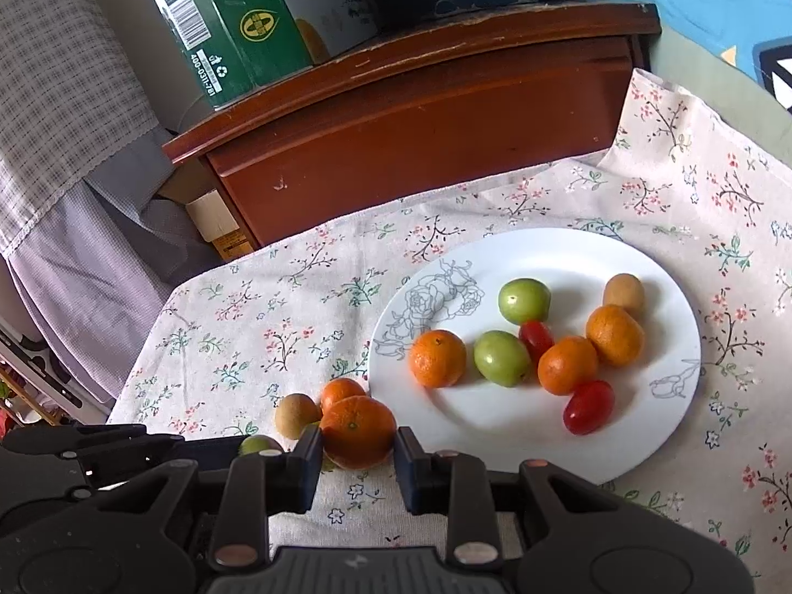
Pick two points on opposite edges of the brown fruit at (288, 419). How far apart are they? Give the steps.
Actual size ≈ 3.0 cm
Endpoints: (277, 430), (311, 399)
Size in pixels = √((311 − 277)² + (430 − 399)²) = 46 px
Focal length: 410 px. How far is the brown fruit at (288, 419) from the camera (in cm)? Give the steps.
Distance from the camera = focal length × actual size ÷ size in pixels = 410 × 3.0 ÷ 46 = 26.7 cm
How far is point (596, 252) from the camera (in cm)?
24.6
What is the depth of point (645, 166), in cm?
28.1
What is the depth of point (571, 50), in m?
0.25
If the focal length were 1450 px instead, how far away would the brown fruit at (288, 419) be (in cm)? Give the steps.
Distance from the camera = focal length × actual size ÷ size in pixels = 1450 × 3.0 ÷ 46 = 94.6 cm
